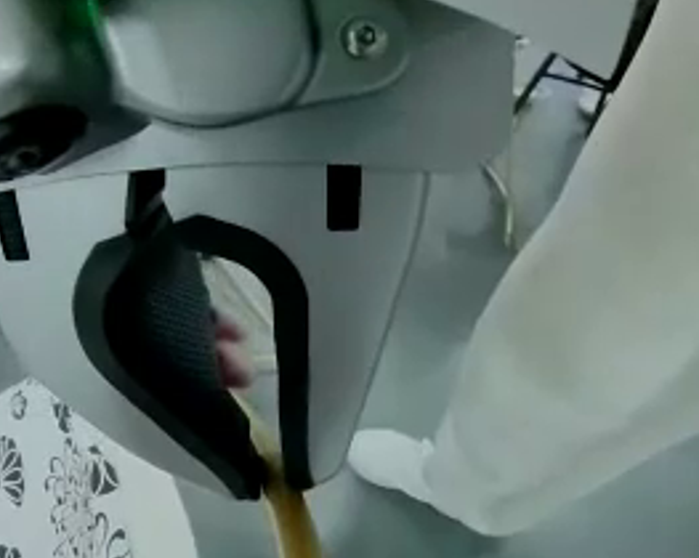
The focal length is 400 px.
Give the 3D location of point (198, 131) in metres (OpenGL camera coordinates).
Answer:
(-0.031, 0.032, -0.084)

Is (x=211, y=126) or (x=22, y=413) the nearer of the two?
(x=211, y=126)

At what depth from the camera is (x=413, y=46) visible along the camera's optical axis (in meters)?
0.081

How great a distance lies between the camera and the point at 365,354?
0.111m

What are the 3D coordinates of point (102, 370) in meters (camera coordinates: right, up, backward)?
(-0.071, -0.023, -0.102)

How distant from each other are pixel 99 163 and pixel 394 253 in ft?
0.237

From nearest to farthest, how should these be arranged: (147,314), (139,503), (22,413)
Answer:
(147,314) < (139,503) < (22,413)

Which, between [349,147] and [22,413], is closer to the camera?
[349,147]

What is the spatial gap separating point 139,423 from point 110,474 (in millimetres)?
188

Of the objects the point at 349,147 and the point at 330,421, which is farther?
the point at 330,421

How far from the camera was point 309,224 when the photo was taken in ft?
0.325

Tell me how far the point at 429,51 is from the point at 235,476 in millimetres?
127

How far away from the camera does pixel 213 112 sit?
7.6 cm

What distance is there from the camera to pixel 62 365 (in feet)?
0.328

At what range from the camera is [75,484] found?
9.32 inches

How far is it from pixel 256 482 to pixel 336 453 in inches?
1.19

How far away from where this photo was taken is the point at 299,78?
76 mm

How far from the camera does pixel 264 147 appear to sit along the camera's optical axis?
87 mm

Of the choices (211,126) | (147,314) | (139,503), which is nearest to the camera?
(211,126)

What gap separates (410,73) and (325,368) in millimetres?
74

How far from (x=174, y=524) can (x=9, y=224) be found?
0.680 feet

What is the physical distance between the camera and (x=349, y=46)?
0.252ft

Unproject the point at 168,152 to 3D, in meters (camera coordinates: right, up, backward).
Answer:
(-0.038, 0.029, -0.085)
